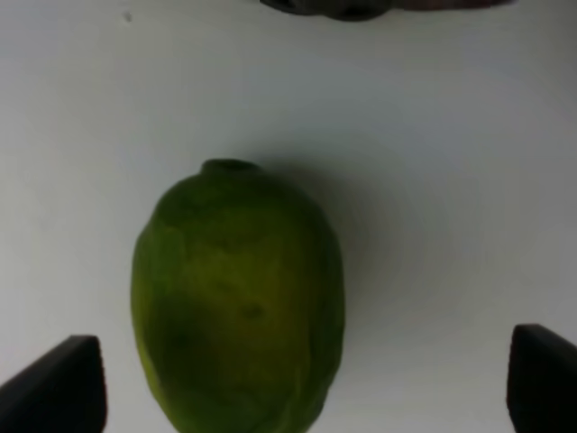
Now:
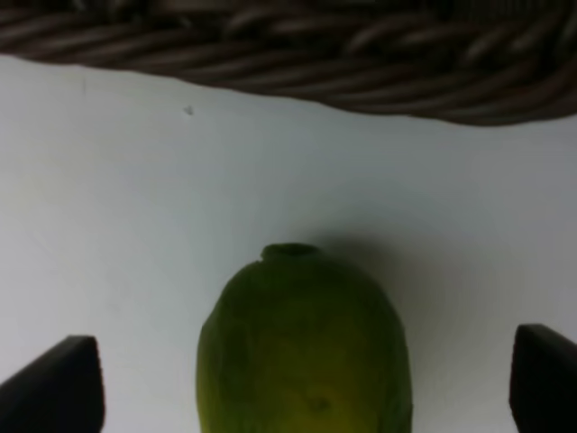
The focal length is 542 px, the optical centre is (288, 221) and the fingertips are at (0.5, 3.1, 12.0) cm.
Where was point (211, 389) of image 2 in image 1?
[144, 295]
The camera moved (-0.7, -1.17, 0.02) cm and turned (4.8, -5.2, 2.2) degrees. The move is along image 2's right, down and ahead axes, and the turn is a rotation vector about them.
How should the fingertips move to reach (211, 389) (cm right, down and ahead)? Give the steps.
In image 1: (144, 295)
Lens distortion: small
Without the rotation = (144, 295) rotated by (-4.8, 5.2, -2.2) degrees = (198, 345)
Disparity in y = 345 − 389 = -44 px
Pixels from centre = 345 − 221 = 124 px
Depth = (focal length × move down − pixels from centre × move ahead) / disparity = (542 × (-1.17) − 124 × 0.02) / (-44) = (-634.14 − 2.48) / (-44) = -636.62 / (-44) = 14.5 cm
Right of the camera = (x − centre x) × depth / focal length = (211 − 288) × 14.5 / 542 = -2.1 cm
Down from the camera = (y − centre y) × depth / focal length = (389 − 221) × 14.5 / 542 = 4.5 cm
From the fingertips = (right, down, depth) − fingertips = (-2.1, 4.5, 14.5) − (0.5, 3.1, 12.0) = (-2.6, 1.4, 2.5) cm
Between the fingers? no
